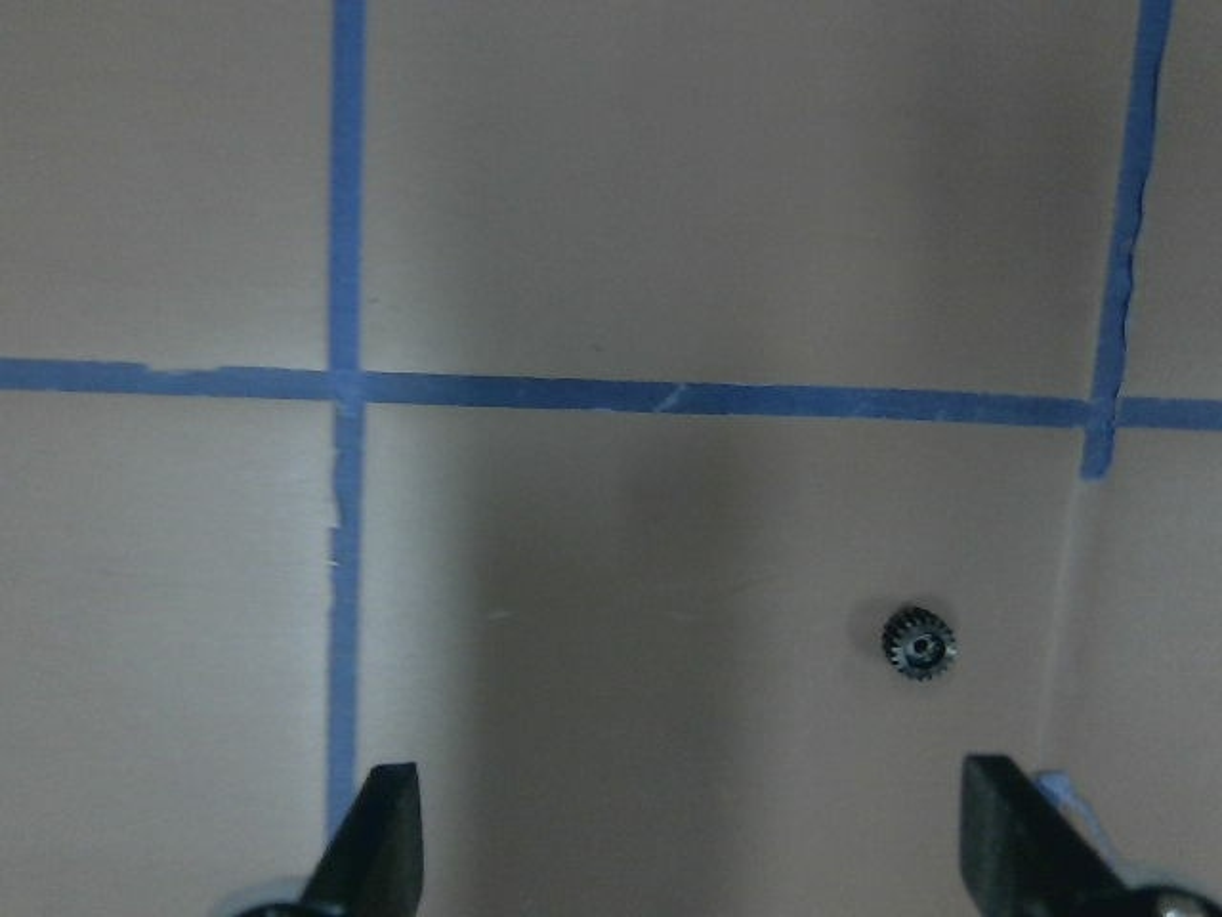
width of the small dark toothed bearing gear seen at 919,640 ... 2.5 centimetres
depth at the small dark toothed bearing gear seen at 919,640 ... 29.5 centimetres
